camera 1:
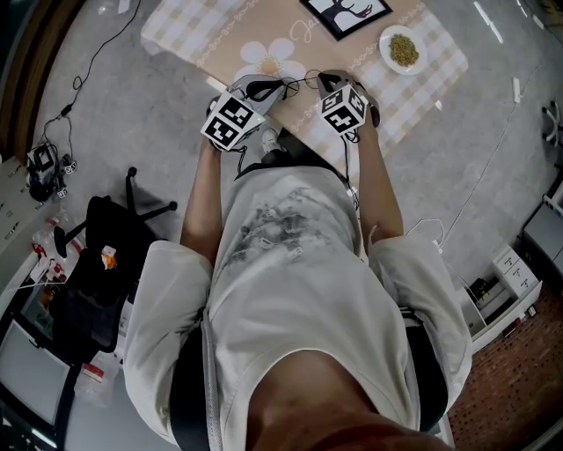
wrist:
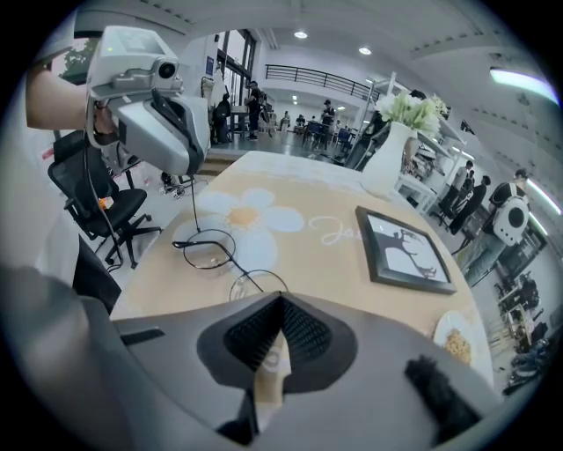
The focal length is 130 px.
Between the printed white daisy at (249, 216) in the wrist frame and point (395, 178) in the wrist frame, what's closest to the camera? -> The printed white daisy at (249, 216) in the wrist frame.
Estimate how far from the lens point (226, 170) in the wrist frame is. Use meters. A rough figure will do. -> ~0.30 m.
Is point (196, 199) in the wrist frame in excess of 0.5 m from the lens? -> No.
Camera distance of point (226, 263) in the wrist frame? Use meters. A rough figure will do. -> ~0.13 m.
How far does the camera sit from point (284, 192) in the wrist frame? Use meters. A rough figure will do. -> ~0.26 m.
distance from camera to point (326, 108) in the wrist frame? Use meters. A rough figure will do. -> ~3.11 m.
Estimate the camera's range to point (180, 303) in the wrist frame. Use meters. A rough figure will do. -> ~0.09 m.
